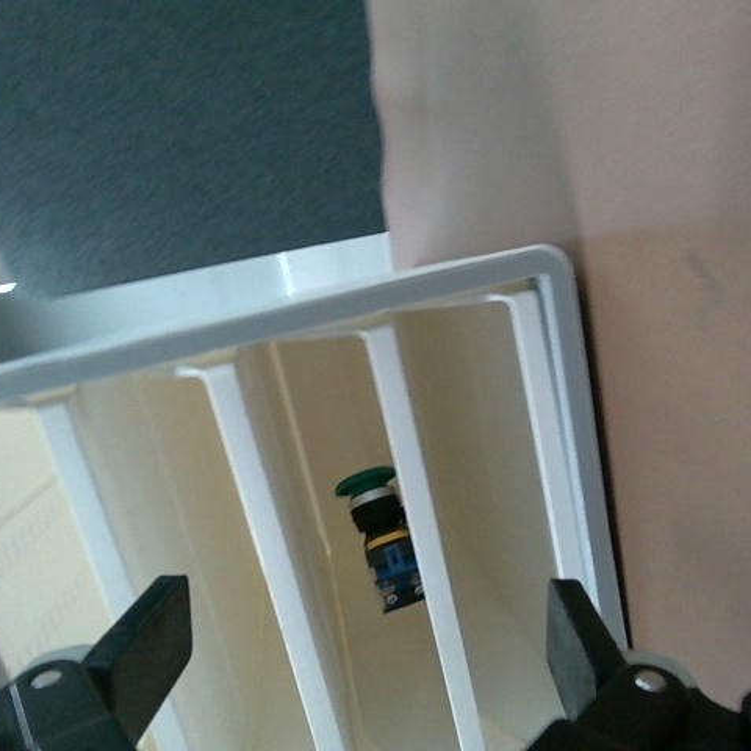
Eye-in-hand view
Is the green button misaligned with the gripper by more than 51 millimetres, going by the line the gripper points along?
no
Does shifting the gripper leftward increase its distance from the drawer seen at (x=418, y=517)?
yes
